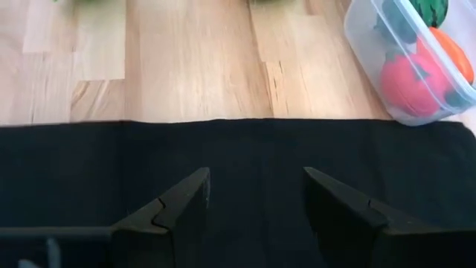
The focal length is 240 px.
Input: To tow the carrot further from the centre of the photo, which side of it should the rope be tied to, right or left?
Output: right
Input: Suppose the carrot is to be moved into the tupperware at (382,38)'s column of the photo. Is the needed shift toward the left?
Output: yes
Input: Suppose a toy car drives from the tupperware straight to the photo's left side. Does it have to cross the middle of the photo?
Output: yes
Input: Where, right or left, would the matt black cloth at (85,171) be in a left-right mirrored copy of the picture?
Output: right
